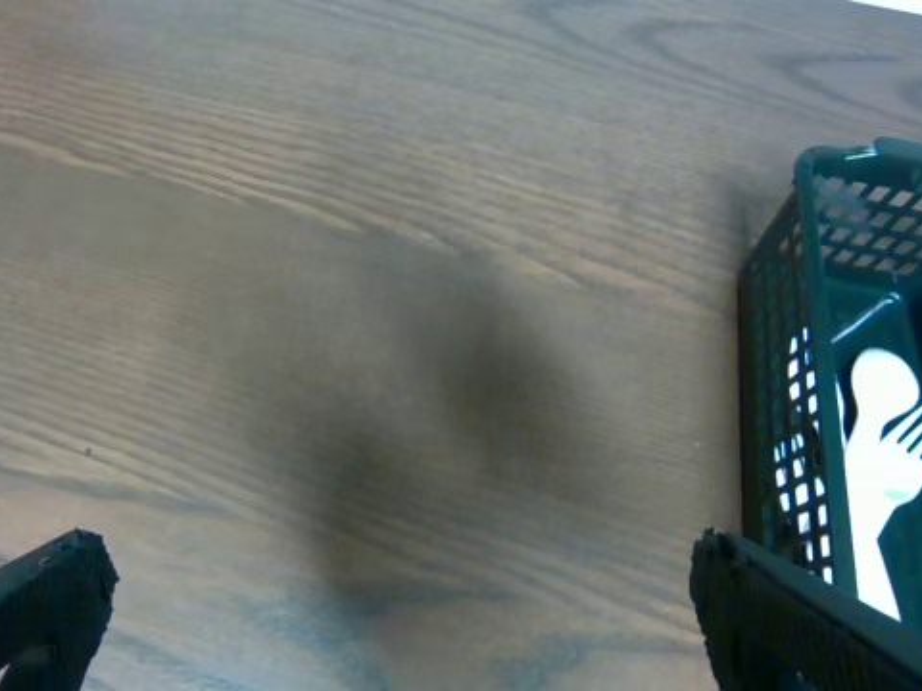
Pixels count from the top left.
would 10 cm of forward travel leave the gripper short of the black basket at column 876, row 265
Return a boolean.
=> True
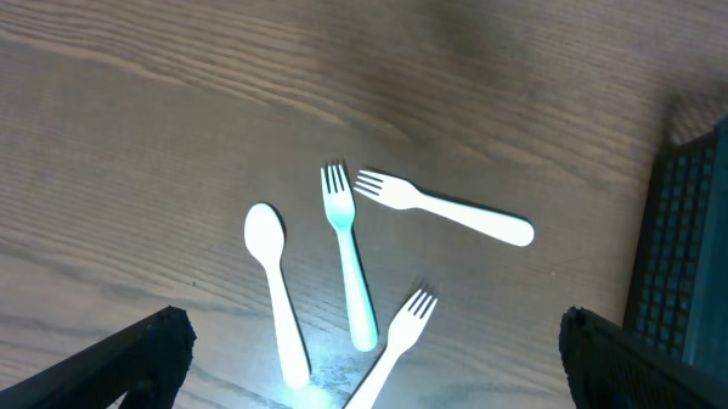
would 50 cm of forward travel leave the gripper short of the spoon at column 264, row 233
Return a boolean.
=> False
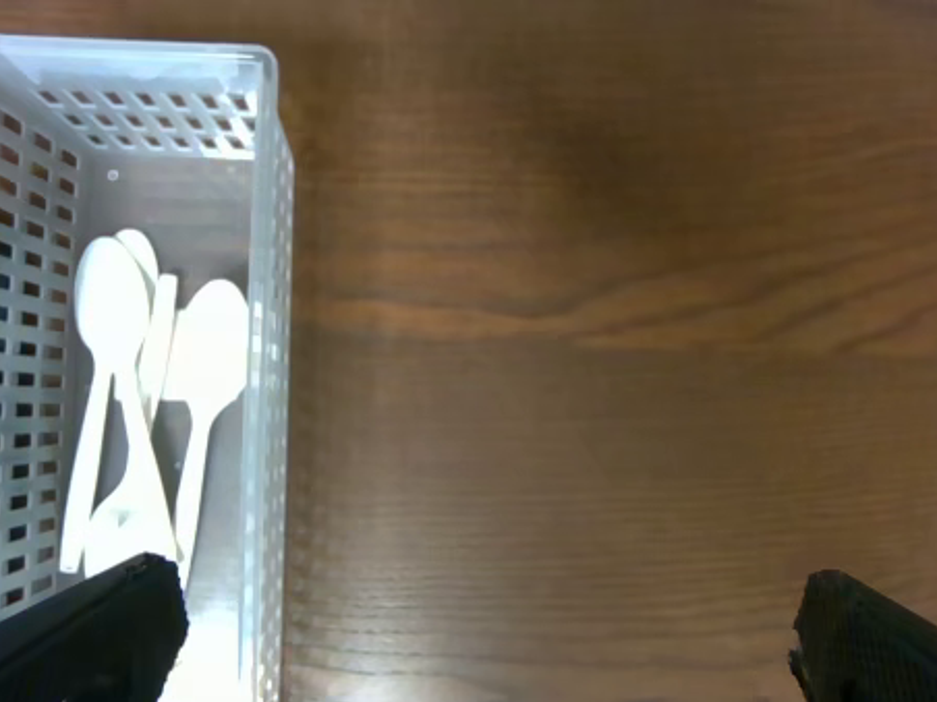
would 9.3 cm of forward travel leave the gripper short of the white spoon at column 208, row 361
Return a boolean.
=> True
